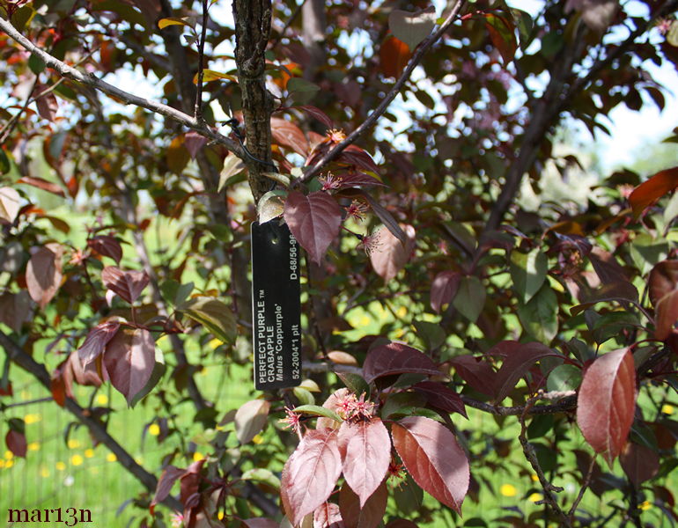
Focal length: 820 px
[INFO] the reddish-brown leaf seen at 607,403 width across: 2.6 cm
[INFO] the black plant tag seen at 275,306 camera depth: 48.6 cm
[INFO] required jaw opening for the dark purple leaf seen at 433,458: 2.8 cm
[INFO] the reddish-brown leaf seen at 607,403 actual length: 5.1 cm
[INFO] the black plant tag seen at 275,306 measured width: 2.8 cm
